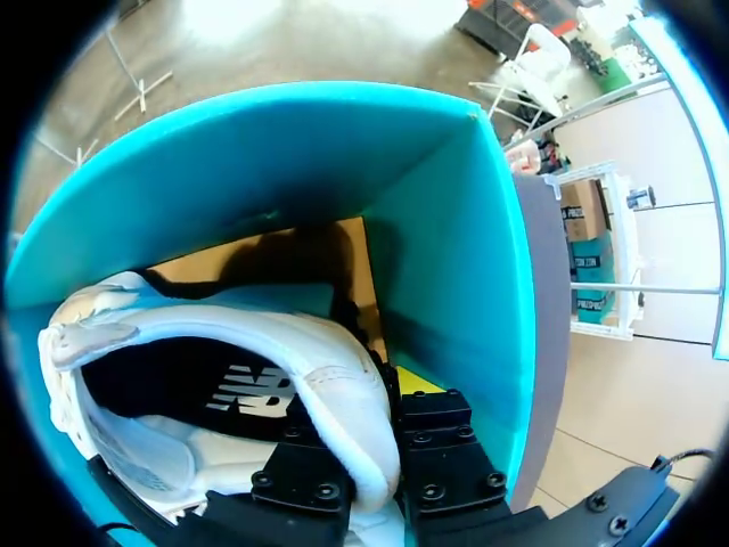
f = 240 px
**From the camera, how far is the point at (337, 439) (cm)?**
6.0 centimetres.

**How far off is the shoebox wall at (456, 250) from the point at (458, 86) (cm)?**
180.7 centimetres.

**Tell me the distance from the viewpoint to the shoebox wall at (456, 250). I need it in cm.**
8.4 centimetres.

**Which of these two is further from the camera: the point at (529, 239), the point at (557, 148)?**
The point at (557, 148).

**is the camera less than 4 centimetres away from the point at (436, 399)
Reply YES or NO.**
NO.

**Can you tell how far the point at (458, 86) is from the camera (cm)?**
119.1 centimetres.

